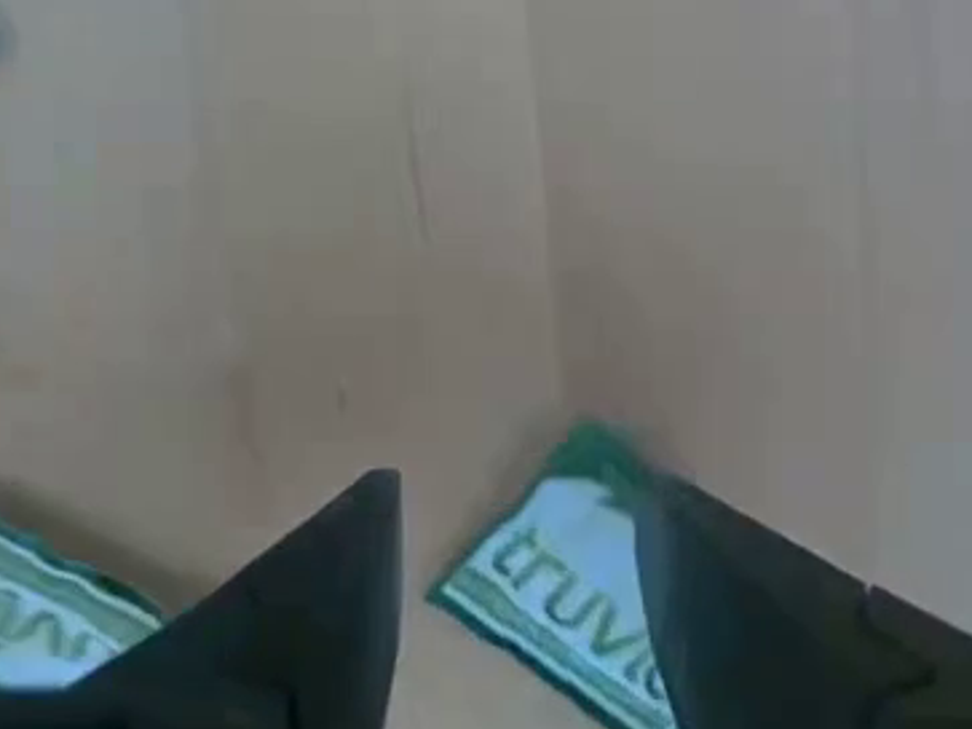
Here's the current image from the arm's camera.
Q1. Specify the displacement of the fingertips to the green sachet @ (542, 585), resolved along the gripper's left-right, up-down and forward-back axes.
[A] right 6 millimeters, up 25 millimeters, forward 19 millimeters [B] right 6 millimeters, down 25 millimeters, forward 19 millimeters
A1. B

